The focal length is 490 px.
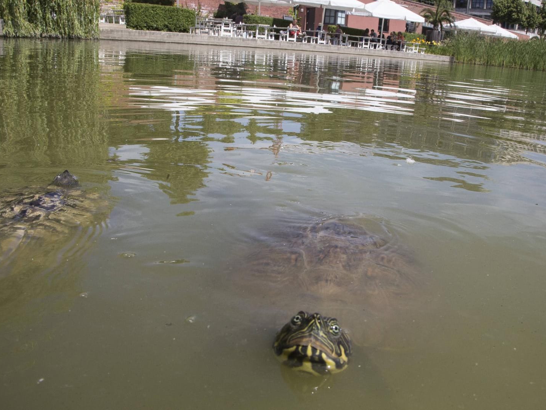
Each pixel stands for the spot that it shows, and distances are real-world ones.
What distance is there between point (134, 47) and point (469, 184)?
19.7m

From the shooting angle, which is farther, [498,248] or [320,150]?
[320,150]

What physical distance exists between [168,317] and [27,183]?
2573 millimetres

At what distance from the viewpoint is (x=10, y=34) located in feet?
63.4

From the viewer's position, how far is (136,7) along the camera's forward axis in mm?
27028

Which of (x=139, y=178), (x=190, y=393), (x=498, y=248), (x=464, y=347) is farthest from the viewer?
(x=139, y=178)

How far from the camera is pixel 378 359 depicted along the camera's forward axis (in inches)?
91.5

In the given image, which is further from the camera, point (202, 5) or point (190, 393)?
point (202, 5)

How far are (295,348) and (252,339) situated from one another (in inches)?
11.4

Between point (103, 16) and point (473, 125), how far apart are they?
27845mm

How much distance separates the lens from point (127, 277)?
2.87 meters

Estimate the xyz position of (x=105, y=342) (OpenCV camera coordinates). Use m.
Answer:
(-0.79, 0.65, 2.29)

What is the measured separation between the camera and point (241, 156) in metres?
5.55

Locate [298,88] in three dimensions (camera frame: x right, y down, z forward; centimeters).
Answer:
(62, -280, 1183)

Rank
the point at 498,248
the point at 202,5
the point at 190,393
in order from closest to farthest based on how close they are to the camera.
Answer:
the point at 190,393, the point at 498,248, the point at 202,5

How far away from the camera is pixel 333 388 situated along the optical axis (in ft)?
6.95

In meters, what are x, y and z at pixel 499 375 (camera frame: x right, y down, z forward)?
(1.04, 0.79, 2.27)

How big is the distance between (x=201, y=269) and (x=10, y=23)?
65.5 feet

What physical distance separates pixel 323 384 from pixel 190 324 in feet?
2.42

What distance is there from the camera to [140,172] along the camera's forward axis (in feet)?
15.6

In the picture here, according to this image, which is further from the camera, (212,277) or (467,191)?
(467,191)

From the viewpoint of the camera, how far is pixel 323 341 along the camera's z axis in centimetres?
215

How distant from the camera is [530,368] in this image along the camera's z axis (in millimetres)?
2323
